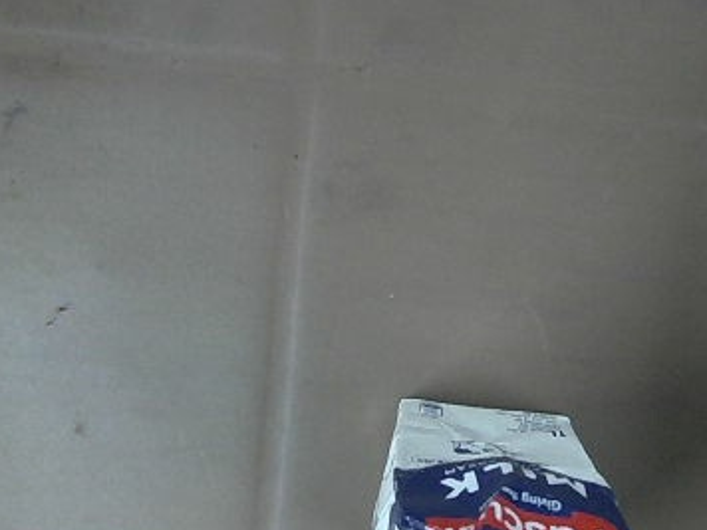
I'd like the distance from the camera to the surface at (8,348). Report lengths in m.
0.408 m or so.

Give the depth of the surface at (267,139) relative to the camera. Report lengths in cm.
39.5 cm or so.

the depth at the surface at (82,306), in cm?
I'd say 40.5 cm.

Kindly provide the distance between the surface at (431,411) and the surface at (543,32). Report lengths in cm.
Somewhere around 16.5 cm.

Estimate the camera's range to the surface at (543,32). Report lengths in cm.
About 38.4 cm from the camera.

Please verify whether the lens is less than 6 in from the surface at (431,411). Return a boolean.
false

